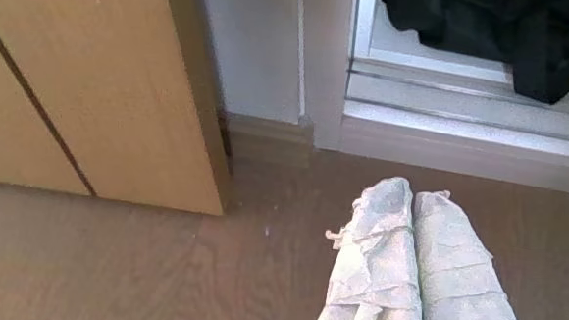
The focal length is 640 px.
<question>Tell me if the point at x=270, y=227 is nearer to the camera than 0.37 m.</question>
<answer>No.</answer>
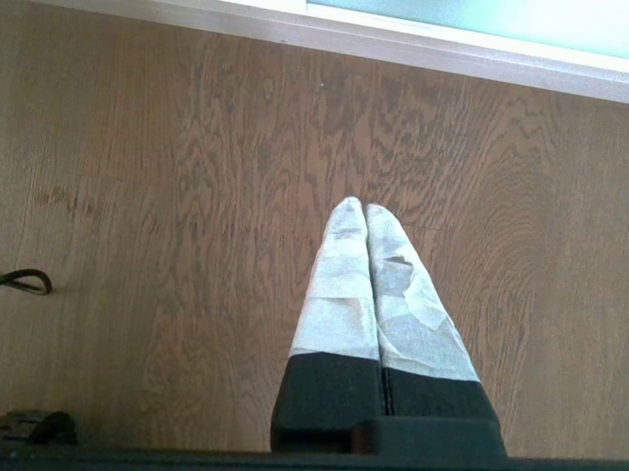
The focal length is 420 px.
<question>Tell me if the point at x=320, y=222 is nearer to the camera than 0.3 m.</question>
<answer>No.</answer>
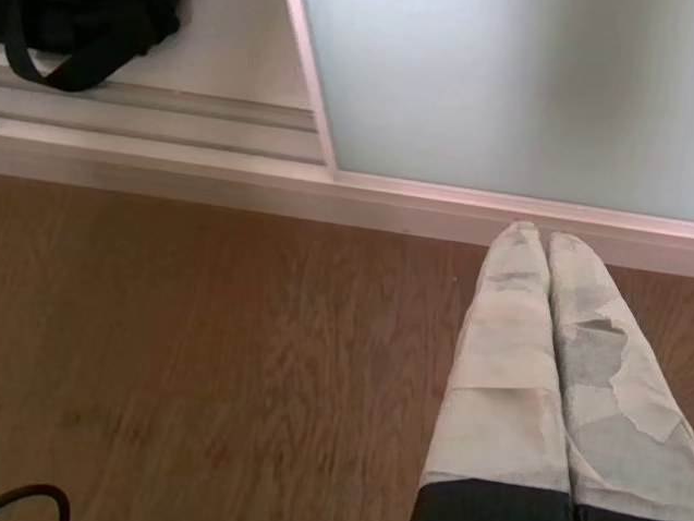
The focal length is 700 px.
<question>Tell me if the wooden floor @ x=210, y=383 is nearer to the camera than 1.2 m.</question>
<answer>Yes.</answer>
